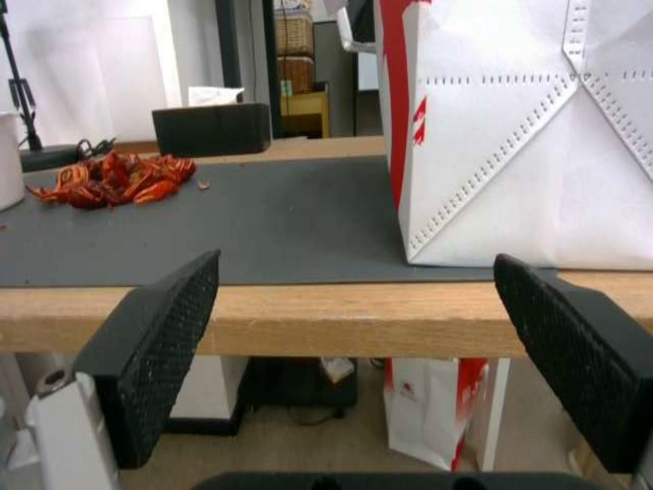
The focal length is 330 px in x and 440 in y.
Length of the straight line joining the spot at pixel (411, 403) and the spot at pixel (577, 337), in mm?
approximately 1013 mm
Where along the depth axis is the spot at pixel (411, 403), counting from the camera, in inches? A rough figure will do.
approximately 40 in
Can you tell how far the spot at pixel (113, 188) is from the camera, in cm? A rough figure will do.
approximately 45 cm
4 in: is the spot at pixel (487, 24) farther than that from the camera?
yes
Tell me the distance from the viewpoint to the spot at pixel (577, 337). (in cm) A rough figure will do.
approximately 8 cm
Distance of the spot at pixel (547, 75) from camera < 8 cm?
no
